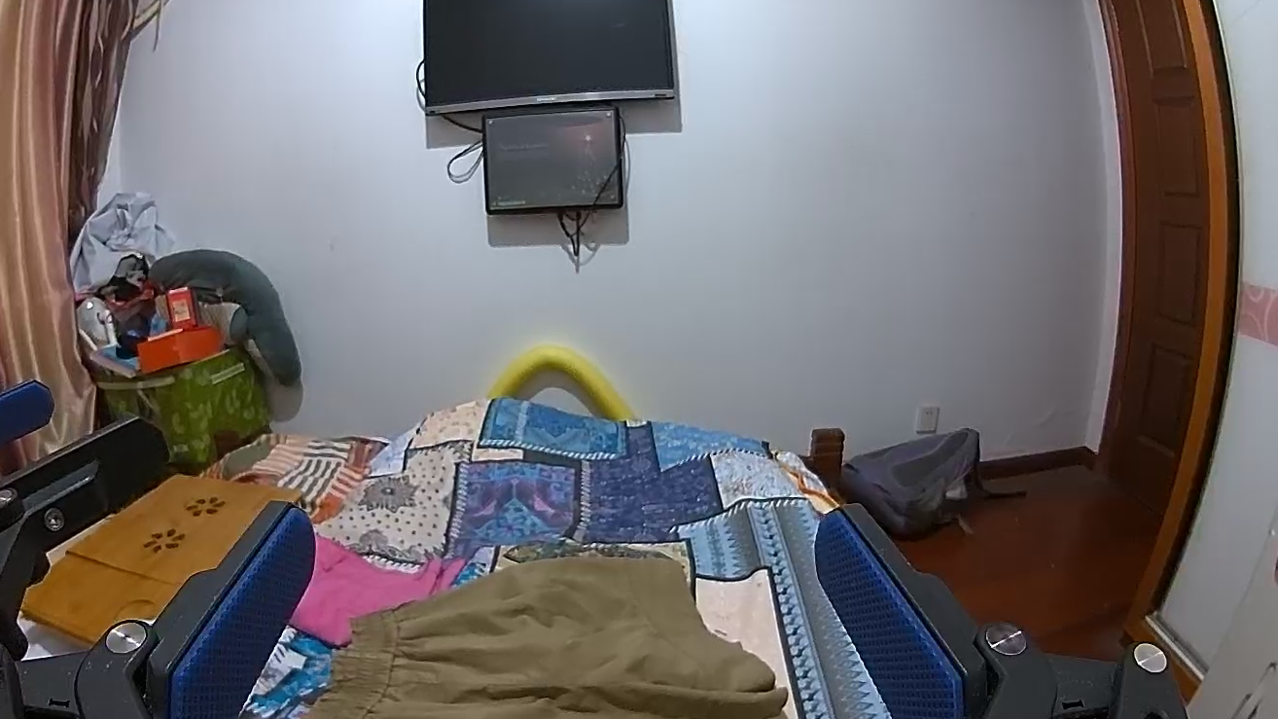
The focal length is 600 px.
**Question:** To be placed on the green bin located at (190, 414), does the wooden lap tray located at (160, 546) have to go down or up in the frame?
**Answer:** up

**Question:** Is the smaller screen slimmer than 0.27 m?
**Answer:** no

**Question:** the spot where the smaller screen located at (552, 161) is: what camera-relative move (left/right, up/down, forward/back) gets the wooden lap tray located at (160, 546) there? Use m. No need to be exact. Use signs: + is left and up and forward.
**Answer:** [-0.62, 0.84, 0.85]

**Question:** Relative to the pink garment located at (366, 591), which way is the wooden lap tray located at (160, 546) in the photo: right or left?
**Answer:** left

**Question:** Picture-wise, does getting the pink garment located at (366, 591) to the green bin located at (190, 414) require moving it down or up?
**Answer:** up

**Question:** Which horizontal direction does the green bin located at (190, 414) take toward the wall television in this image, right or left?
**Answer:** right

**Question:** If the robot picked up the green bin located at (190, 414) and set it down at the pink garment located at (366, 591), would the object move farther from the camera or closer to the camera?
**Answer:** closer

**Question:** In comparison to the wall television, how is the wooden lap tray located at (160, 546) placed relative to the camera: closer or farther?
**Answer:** closer

